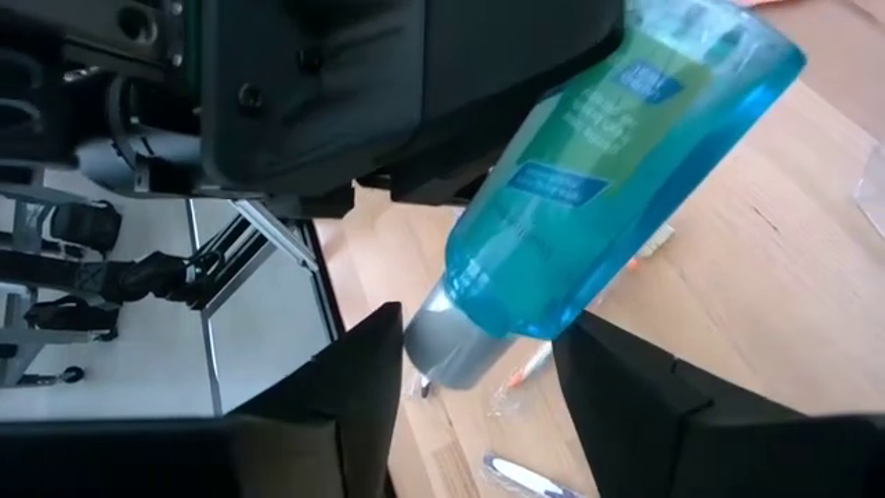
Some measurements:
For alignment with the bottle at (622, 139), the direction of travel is right.
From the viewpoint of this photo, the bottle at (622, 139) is 6.9 cm away.
